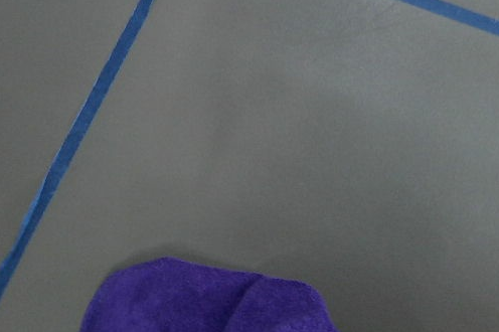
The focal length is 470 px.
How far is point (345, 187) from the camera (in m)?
0.272
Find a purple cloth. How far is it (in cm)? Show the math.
Pixel: (167, 304)
Edges: (90, 303), (324, 303)
Apparent size = 324 − 90 = 234 px
Actual size ≈ 12.6 cm
Distance = focal length × actual size ÷ apparent size = 470 × 12.6 ÷ 234 = 25.3 cm
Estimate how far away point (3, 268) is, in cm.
26.6
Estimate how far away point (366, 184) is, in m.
0.273
